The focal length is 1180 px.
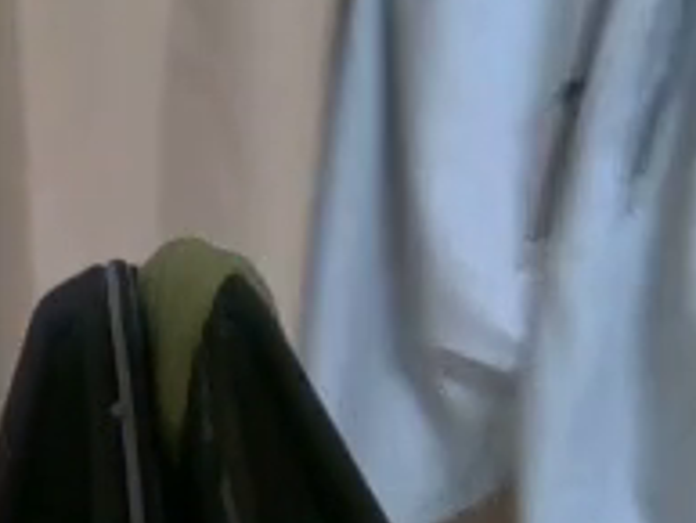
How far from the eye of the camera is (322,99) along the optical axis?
2.410ft

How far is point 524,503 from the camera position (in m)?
0.772

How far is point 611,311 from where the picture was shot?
70.1cm

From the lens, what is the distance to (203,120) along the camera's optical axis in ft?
2.535

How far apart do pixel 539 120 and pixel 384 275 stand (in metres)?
0.208

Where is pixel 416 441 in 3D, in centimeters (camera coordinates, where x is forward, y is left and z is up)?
(94.8, -5.0, -14.2)

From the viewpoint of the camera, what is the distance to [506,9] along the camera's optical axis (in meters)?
0.675

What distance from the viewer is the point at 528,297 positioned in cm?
73.9

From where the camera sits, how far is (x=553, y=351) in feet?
2.403

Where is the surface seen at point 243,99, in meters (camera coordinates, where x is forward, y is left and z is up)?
(0.733, 0.065, 0.099)

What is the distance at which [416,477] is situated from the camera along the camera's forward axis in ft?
3.199

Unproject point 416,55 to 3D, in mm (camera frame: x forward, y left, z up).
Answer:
(730, -36, 119)

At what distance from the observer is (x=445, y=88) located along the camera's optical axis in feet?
2.360

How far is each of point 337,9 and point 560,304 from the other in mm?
212

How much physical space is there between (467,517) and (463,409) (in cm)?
20.6
